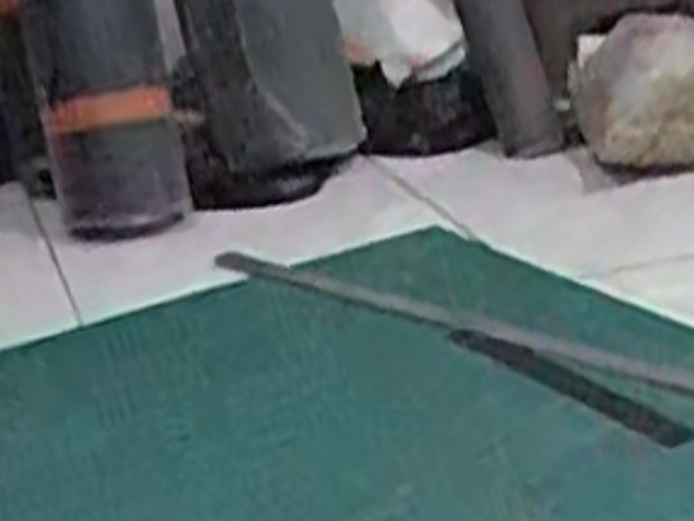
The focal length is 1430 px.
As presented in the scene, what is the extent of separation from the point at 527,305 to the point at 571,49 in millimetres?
621

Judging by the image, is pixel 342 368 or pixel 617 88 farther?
pixel 617 88

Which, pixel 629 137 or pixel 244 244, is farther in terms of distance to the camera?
pixel 244 244

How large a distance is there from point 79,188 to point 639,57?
1.913ft

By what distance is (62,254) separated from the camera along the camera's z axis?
1598mm

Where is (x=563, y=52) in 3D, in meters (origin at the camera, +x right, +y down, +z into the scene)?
(0.253, -0.243, 1.675)

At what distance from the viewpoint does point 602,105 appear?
1.480 meters

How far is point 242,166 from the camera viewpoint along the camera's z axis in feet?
5.136

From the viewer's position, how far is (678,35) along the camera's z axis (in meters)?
1.470

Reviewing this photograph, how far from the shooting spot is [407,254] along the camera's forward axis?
4.867 feet

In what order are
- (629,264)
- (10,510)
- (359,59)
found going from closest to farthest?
(10,510)
(629,264)
(359,59)

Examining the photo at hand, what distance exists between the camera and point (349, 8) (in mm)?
1572

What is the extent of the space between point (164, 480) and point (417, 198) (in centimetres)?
90.3

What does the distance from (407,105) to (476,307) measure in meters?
0.572

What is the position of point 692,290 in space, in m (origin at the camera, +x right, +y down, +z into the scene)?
(0.349, 0.030, 1.430)

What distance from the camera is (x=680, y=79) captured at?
4.878 feet

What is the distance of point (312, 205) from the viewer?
168.2cm

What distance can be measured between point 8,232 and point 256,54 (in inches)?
14.61

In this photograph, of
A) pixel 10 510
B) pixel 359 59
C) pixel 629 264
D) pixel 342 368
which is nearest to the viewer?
pixel 10 510

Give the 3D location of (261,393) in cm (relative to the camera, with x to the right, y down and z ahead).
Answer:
(-6.1, 9.5, 102.7)

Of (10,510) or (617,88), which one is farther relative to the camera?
(617,88)

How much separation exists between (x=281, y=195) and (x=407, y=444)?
73.8 cm

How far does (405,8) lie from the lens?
173.3cm
